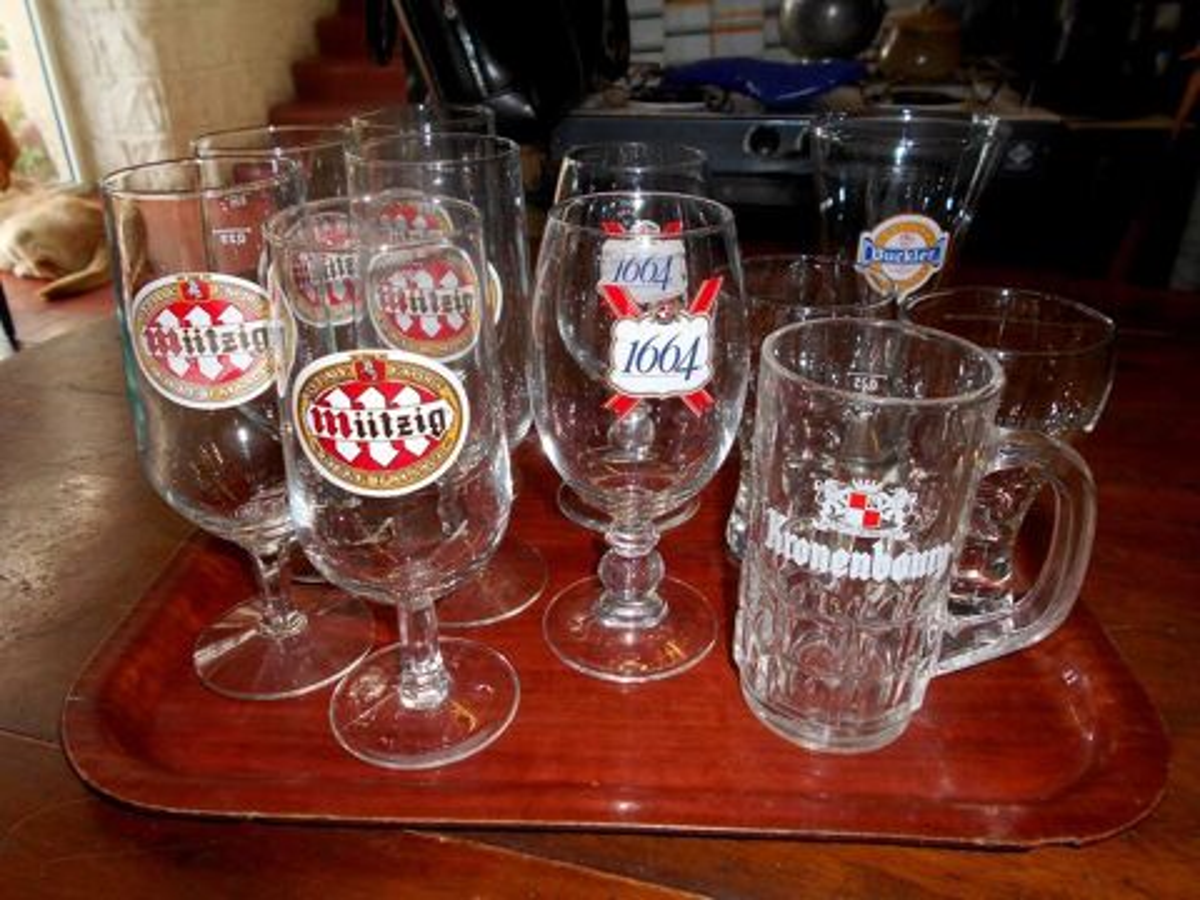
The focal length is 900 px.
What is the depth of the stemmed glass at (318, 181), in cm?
36.0
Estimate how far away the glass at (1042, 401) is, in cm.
34.2
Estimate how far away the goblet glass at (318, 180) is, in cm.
36.0
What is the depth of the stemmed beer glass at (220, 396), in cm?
30.0
